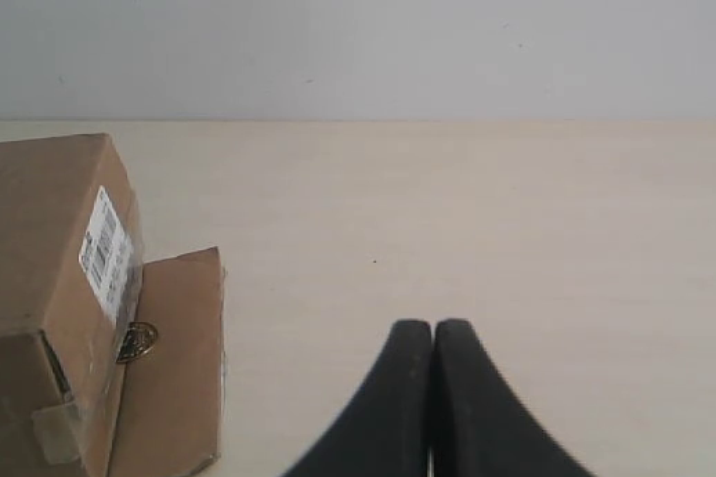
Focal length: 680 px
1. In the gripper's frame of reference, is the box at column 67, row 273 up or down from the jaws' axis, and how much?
down 2.8 in
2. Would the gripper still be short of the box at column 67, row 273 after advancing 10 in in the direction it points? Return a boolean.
false
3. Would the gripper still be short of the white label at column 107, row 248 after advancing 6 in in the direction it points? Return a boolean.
true
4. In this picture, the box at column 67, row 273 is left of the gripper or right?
left
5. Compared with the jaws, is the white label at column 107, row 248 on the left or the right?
left
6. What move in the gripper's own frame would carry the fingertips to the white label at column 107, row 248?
left 6.5 in; down 3.4 in; forward 8.8 in
